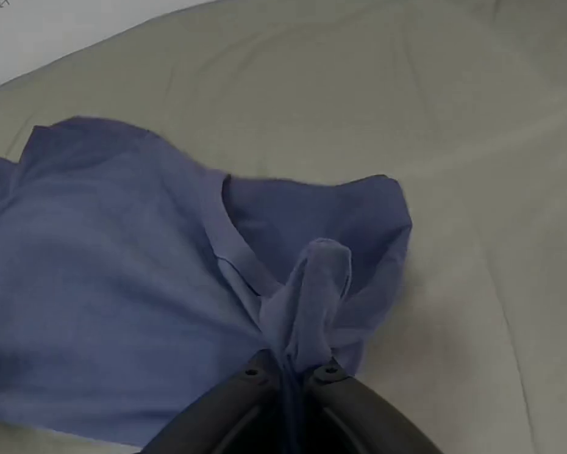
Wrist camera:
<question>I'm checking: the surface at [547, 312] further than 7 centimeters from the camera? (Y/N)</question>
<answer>Y</answer>
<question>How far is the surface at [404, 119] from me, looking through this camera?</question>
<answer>31.7 centimeters</answer>
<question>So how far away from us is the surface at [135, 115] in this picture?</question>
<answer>43.7 centimeters</answer>
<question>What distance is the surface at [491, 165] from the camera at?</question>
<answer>26.2 centimeters</answer>
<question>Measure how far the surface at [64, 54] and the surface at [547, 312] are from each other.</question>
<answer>130.7 centimeters</answer>
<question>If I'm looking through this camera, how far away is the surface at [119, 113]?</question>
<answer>45.4 centimeters</answer>
